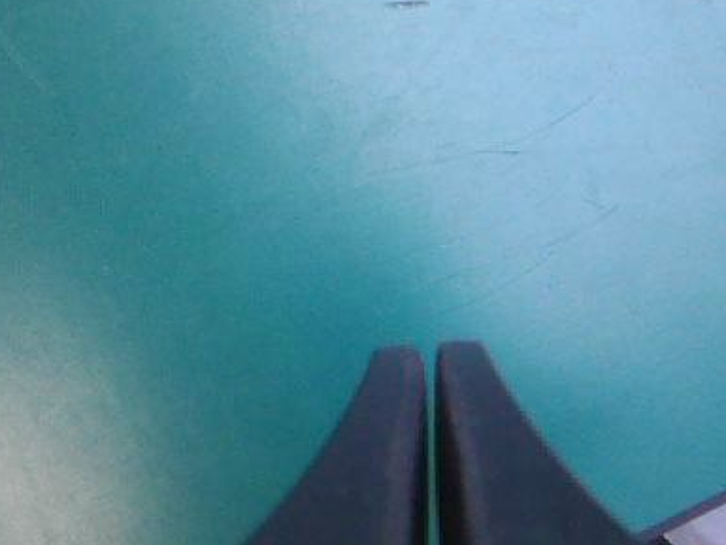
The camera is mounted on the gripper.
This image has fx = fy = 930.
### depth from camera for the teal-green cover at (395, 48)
0.205 m

